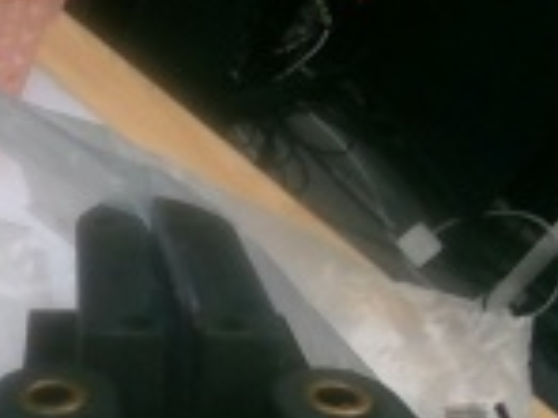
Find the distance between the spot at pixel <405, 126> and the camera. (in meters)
1.971 meters
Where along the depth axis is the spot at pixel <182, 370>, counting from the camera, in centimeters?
8.0 centimeters
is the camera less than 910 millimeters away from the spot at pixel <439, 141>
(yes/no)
no
